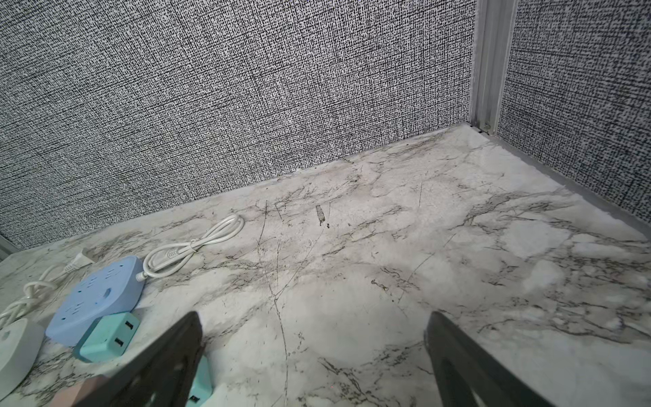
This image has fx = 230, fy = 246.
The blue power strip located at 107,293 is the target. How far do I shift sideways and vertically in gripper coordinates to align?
Left: 27.2 centimetres and down: 15.7 centimetres.
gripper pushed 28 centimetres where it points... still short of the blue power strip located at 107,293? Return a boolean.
False
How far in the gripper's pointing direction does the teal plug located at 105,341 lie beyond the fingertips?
Approximately 9.5 centimetres.
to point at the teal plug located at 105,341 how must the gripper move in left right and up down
Left: 22.8 centimetres and down: 15.9 centimetres.
